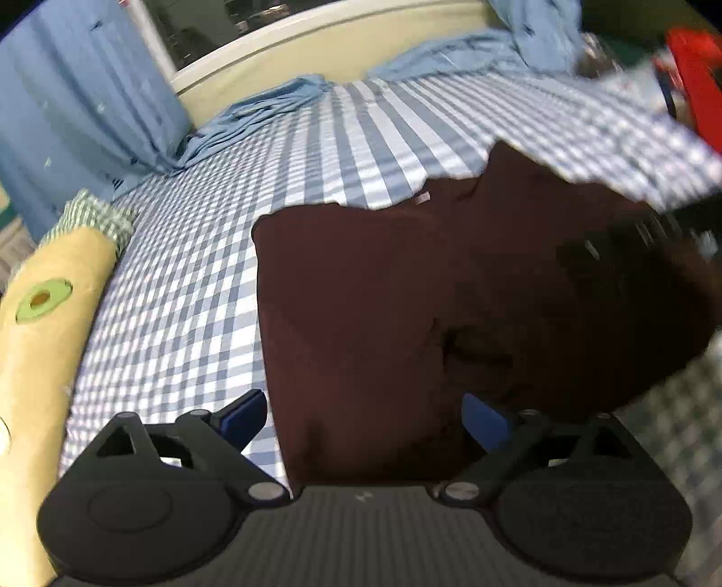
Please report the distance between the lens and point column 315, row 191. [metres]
0.509

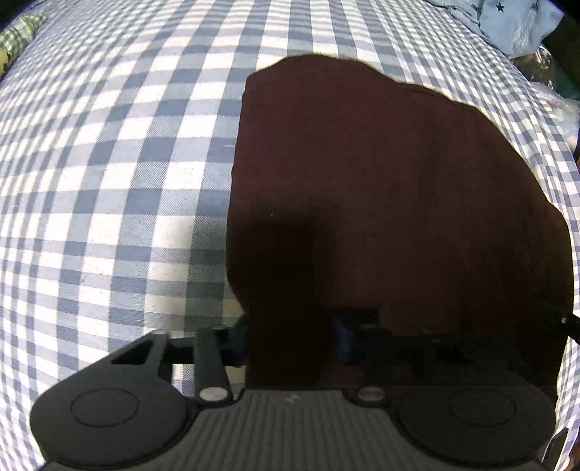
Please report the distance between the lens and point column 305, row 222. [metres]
0.155

